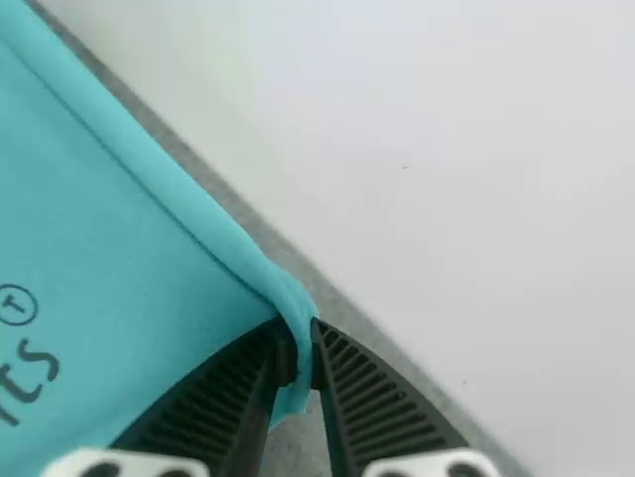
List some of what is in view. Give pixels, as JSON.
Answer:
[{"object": "plain white wall", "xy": [446, 149]}]

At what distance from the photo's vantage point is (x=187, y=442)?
0.080 meters
